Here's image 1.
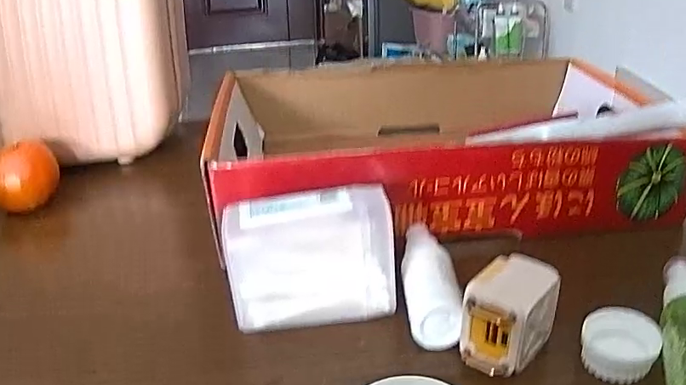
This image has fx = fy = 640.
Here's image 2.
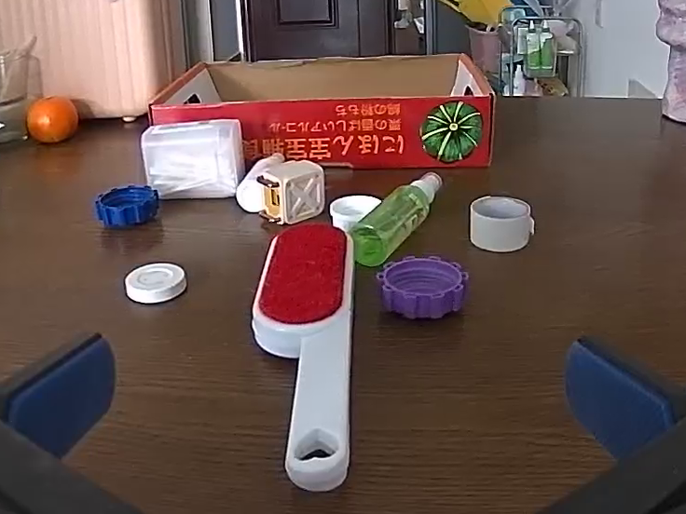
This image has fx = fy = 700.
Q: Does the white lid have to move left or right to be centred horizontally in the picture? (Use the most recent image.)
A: right
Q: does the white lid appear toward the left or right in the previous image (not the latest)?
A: right
